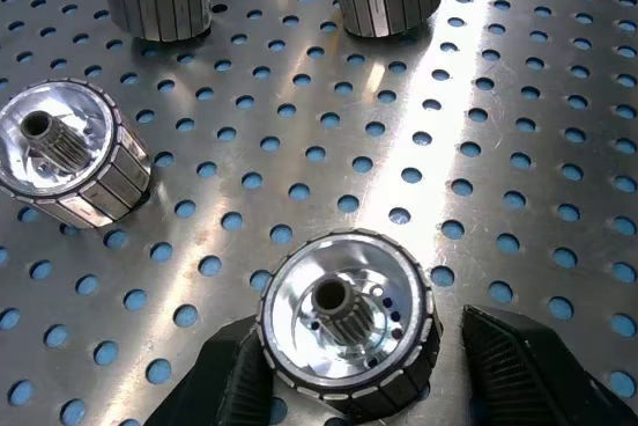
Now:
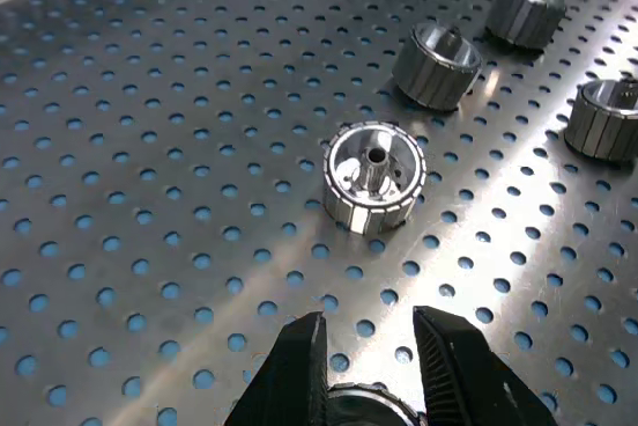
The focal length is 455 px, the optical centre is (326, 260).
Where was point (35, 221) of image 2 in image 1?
out of view
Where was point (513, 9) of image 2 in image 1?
out of view
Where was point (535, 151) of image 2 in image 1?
[310, 52]
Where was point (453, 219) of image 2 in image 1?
[216, 168]
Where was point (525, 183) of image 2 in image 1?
[300, 95]
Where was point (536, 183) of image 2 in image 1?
[314, 90]
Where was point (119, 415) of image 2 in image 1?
out of view
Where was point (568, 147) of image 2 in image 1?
[348, 35]
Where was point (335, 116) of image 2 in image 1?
hidden
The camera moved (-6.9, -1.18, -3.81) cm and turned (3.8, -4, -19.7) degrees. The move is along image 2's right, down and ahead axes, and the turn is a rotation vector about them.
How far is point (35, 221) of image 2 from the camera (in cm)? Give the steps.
In image 1: out of view, so can't triangulate
Estimated depth ≈ 17.1 cm
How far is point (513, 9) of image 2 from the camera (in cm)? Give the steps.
In image 1: out of view, so can't triangulate
Estimated depth ≈ 25.4 cm
